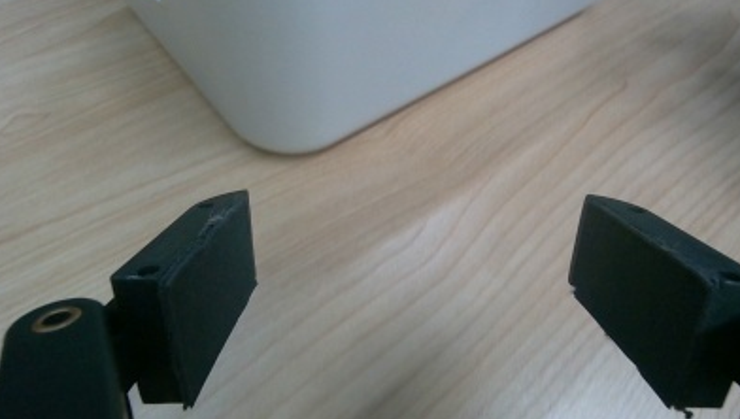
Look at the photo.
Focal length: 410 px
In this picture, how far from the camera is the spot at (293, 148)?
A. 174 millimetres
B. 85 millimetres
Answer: A
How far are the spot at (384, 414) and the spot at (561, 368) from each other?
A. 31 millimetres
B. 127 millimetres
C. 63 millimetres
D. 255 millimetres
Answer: C
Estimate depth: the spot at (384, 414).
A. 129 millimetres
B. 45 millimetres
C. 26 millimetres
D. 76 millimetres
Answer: A
